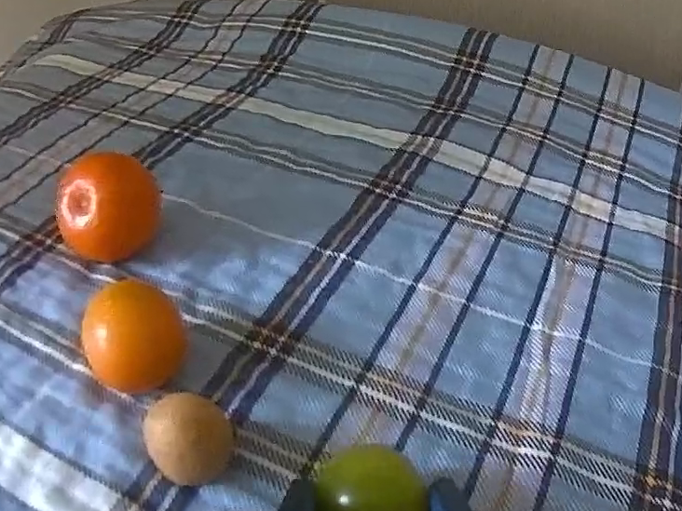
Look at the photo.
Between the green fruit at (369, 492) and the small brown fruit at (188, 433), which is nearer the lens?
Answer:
green fruit
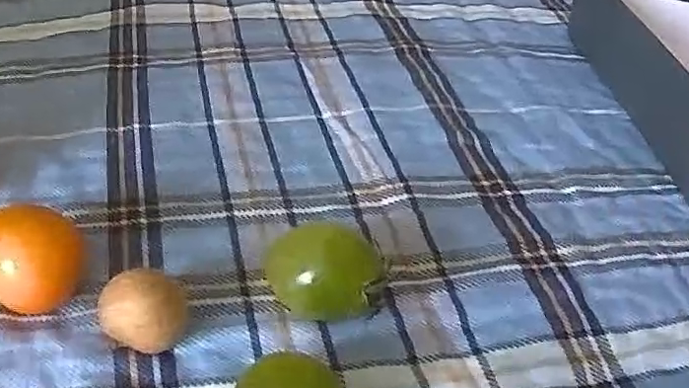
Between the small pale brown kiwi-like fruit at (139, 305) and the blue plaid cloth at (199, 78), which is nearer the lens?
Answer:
small pale brown kiwi-like fruit
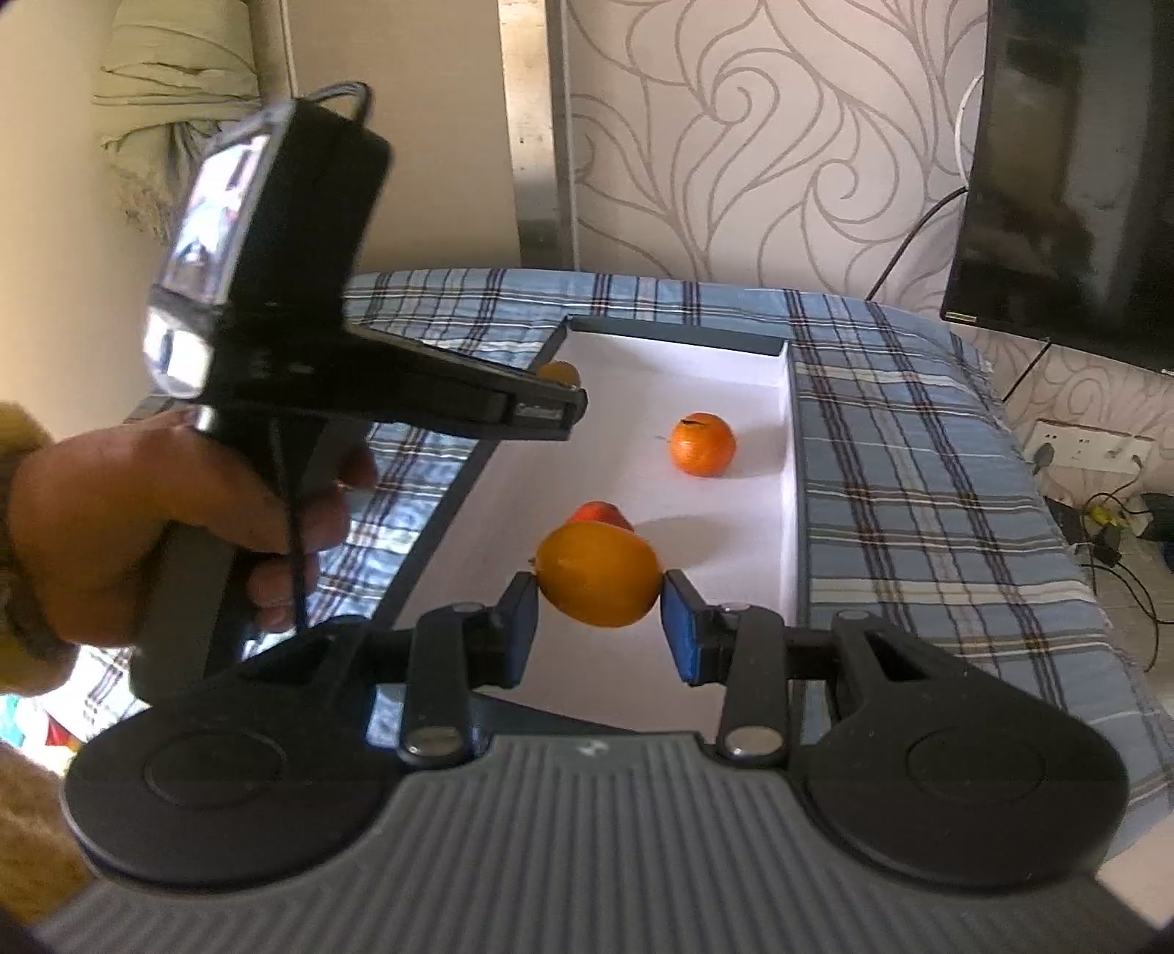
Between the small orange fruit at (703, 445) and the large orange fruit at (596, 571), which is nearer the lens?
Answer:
large orange fruit
